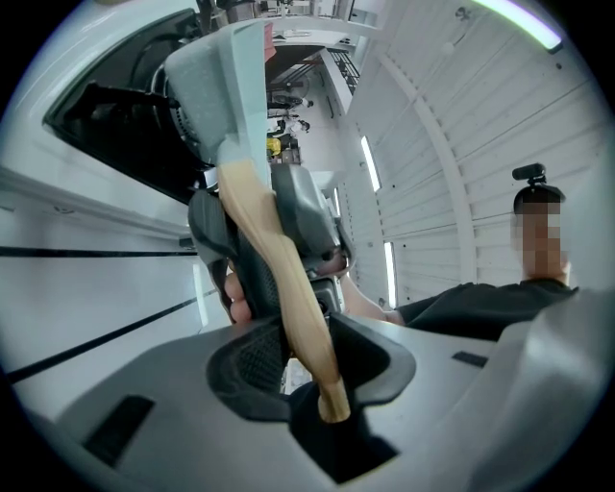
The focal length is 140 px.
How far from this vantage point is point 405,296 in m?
2.499

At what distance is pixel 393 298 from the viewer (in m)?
2.357

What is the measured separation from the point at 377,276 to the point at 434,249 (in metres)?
2.008

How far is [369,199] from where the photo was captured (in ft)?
11.476

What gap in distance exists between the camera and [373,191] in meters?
3.260

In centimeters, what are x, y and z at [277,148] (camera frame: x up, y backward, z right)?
(29.8, -38.9, -9.3)

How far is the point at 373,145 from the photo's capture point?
2.808 metres

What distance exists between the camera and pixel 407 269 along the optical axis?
94.68 inches

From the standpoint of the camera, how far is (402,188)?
7.431 ft

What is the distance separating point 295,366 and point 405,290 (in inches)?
94.72

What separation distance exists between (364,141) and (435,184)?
5.417 feet

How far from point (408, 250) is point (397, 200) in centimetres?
97.5

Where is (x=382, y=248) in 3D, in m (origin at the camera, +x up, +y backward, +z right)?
(-0.054, -3.214, 1.776)

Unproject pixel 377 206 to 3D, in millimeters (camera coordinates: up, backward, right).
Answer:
(961, -3221, 1658)

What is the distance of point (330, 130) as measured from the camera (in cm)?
383.2

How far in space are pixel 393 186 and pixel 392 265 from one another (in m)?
1.529

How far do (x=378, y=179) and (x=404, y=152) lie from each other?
67.2 centimetres

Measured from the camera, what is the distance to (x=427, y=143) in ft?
4.836
